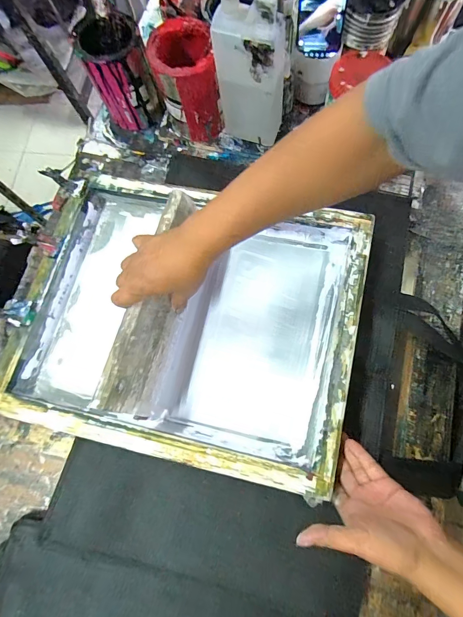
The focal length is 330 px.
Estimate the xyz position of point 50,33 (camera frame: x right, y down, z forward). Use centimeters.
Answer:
(-77.0, -119.0, 149.1)

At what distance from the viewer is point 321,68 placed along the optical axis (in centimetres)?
55.1

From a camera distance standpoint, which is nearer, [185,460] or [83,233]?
[185,460]

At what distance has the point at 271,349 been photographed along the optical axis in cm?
51.0

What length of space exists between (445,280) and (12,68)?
6.234 feet

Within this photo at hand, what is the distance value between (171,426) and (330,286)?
32.0cm

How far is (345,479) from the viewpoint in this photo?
41.9 cm

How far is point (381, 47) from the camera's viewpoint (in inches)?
21.70

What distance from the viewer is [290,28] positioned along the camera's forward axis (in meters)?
0.607

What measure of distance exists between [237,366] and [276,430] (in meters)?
0.111

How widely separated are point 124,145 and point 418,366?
0.674m

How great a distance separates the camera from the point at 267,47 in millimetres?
434

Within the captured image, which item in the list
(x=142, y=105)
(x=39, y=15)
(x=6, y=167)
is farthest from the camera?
(x=6, y=167)

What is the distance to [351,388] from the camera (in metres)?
0.503

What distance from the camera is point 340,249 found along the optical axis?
522 mm

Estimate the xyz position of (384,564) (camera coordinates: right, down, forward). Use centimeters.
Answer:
(15.1, 24.9, 31.0)

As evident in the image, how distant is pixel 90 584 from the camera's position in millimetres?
465

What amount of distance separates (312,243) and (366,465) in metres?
0.337

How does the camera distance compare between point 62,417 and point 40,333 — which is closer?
point 62,417

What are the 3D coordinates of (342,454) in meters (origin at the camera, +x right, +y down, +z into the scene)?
(0.152, 0.197, 0.432)

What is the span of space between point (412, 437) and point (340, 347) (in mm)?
193

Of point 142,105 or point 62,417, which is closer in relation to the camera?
point 62,417

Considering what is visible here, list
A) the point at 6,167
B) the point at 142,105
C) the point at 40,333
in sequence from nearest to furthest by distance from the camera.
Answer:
the point at 40,333 → the point at 142,105 → the point at 6,167
